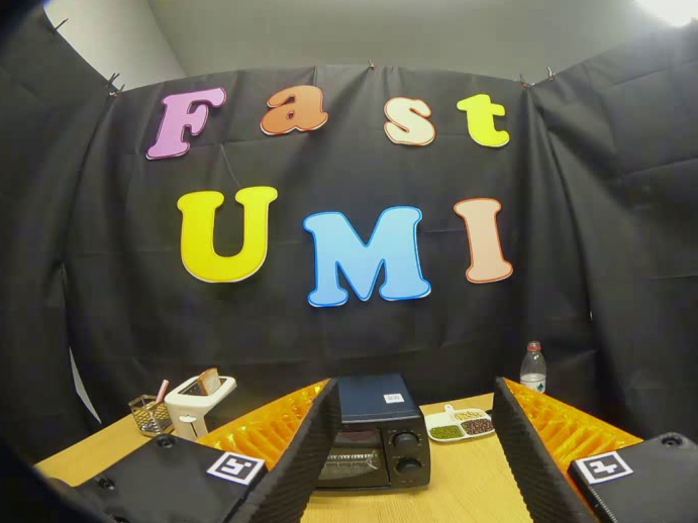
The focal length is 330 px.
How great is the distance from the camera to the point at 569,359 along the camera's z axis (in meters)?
0.820

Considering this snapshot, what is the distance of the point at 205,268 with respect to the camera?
0.889 m

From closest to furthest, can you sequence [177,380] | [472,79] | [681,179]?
[681,179] → [177,380] → [472,79]

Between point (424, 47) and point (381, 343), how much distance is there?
1.492 meters

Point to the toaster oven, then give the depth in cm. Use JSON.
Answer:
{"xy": [373, 433], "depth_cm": 39.8}

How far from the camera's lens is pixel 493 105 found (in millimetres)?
1046

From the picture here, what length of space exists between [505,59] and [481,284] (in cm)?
132.3

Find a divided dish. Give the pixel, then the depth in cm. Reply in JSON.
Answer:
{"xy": [461, 425], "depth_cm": 62.9}

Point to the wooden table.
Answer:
(466,511)

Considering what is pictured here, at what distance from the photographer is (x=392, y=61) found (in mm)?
1200

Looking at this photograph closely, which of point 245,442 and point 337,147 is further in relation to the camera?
point 337,147

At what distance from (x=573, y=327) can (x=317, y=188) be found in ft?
3.122

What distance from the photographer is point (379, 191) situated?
96.9 cm

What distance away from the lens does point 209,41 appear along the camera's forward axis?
4.510 feet

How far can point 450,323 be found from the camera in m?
0.916

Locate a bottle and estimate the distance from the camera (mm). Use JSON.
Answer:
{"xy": [533, 369], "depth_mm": 587}

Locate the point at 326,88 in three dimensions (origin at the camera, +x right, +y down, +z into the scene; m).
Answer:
(-0.118, -0.711, 1.027)

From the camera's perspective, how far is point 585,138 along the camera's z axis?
794 millimetres

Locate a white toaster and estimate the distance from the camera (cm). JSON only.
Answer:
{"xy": [200, 400], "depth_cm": 52.6}

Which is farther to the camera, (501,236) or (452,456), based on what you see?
(501,236)

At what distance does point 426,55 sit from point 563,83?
26.16 inches

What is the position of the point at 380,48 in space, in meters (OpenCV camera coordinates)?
(0.076, -1.141, 1.214)
